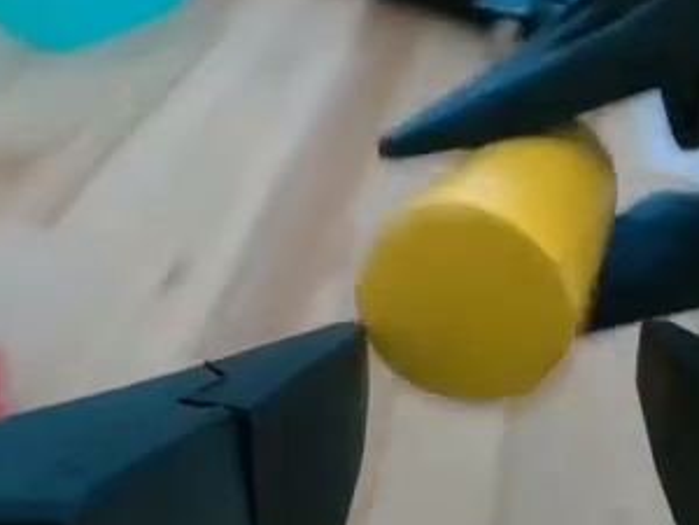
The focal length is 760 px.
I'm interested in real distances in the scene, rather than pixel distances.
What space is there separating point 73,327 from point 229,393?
236mm

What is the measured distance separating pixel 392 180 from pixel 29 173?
0.170m

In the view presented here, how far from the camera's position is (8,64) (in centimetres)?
39.4

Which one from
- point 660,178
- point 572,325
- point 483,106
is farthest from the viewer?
point 660,178

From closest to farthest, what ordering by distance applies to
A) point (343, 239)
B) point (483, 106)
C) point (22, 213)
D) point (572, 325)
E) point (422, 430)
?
point (572, 325) < point (483, 106) < point (422, 430) < point (22, 213) < point (343, 239)

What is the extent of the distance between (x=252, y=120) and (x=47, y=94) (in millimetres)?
99

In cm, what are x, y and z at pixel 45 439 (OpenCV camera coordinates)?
(-2.3, 1.4, 6.2)

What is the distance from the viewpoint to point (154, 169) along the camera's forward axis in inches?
14.28

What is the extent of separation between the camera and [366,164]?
40.1cm

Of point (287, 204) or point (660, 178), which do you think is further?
point (660, 178)

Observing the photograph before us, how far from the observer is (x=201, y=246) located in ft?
1.100

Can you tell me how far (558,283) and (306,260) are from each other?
25.4 centimetres

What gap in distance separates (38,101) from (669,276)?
33.2 centimetres

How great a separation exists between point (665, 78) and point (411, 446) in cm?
19.3

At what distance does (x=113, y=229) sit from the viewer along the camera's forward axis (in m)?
0.331

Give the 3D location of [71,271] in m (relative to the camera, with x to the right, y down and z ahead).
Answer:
(-0.108, 0.003, 0.311)

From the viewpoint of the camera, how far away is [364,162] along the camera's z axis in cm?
40.1

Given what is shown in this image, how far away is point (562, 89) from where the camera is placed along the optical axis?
0.123m

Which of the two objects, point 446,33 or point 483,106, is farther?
point 446,33

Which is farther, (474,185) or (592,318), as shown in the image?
(592,318)

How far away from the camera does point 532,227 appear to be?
0.300 ft

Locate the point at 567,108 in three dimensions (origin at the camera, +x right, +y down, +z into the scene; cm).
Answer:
(3.7, -2.6, 12.4)

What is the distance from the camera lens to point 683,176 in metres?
0.456
